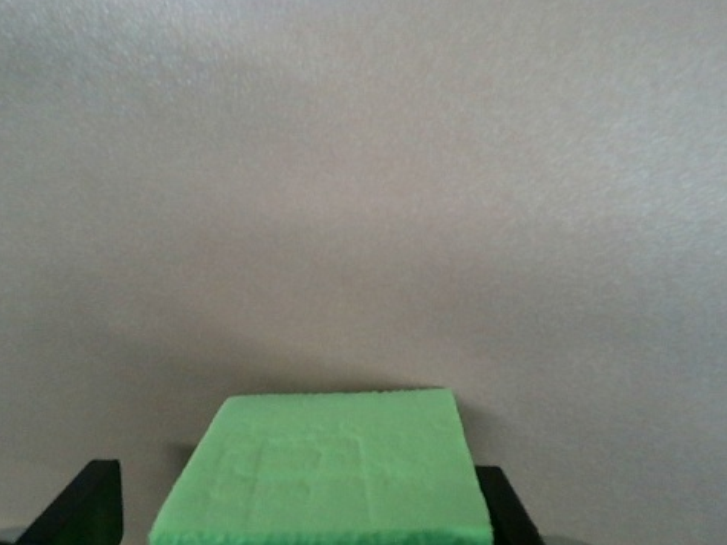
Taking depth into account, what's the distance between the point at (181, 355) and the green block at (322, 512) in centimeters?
7.0 cm
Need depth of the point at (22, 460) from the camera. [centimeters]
16.6 cm
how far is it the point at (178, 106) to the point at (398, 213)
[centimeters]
6.1 cm
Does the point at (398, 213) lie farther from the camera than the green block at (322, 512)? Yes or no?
Yes
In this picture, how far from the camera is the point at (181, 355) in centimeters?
15.8 cm
